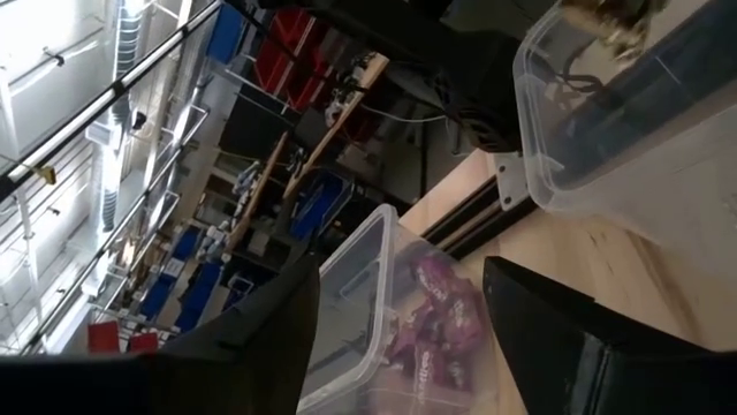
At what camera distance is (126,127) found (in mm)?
4543

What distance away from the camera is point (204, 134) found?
15.660ft

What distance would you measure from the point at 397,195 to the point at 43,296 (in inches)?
188.20

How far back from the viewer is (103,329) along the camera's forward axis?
2.90 meters

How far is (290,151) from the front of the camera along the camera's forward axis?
132.38 inches

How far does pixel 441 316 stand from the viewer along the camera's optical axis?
388mm

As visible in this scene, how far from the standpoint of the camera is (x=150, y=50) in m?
4.15

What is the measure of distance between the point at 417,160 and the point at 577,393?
9.194ft

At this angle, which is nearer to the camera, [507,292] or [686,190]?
[507,292]

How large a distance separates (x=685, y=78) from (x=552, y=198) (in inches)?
9.22

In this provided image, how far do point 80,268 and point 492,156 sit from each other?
5.95 meters

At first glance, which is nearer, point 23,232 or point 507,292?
point 507,292

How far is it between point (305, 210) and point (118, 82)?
231.6 cm

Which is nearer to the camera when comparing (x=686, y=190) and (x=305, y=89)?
(x=686, y=190)

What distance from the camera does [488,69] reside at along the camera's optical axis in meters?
0.31

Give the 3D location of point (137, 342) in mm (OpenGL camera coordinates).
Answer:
(-1905, -1079, -3016)

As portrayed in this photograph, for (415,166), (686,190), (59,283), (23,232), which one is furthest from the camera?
(59,283)

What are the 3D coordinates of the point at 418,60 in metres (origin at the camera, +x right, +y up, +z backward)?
(0.041, 0.129, -0.321)

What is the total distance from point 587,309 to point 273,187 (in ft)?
11.25

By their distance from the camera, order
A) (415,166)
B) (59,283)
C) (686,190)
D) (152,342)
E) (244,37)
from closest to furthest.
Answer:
(686,190) → (415,166) → (152,342) → (244,37) → (59,283)

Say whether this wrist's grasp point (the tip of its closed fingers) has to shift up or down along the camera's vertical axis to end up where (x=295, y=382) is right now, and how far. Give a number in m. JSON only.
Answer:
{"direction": "down", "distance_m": 0.018}

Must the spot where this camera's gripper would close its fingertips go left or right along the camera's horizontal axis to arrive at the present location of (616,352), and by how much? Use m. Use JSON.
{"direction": "right", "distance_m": 0.029}

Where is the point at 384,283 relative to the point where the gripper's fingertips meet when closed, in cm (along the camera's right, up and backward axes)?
(0.1, -4.1, -20.2)

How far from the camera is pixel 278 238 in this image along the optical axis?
3.29 meters

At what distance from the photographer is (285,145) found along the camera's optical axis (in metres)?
3.37

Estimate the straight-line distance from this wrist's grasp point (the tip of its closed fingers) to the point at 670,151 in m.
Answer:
0.12

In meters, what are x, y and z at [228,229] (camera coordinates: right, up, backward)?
(-1.341, -0.181, -3.507)
